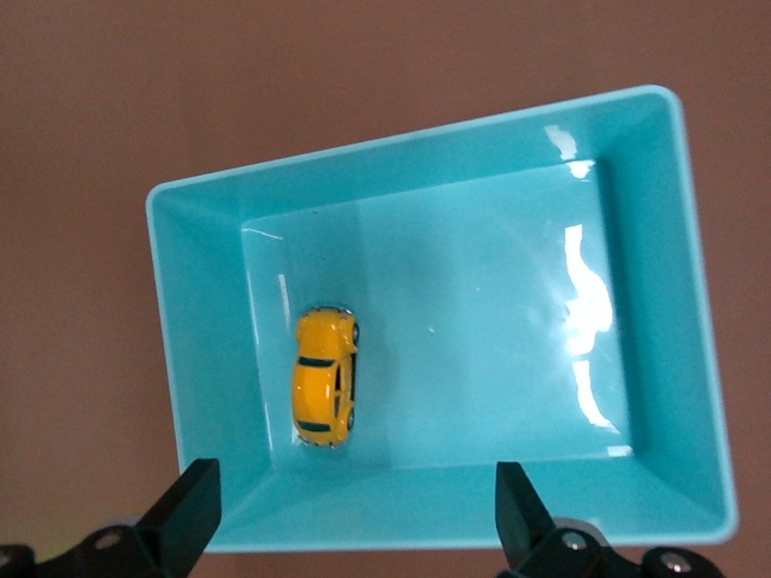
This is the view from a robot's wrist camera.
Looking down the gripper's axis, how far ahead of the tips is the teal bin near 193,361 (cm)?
16.1 centimetres

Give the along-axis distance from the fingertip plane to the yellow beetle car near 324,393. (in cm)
17.8 centimetres

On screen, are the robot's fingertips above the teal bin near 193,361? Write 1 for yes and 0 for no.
0

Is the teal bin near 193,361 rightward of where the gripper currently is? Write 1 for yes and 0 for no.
0

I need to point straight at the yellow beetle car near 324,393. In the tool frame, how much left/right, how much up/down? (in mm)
left 38 millimetres and down 26 millimetres

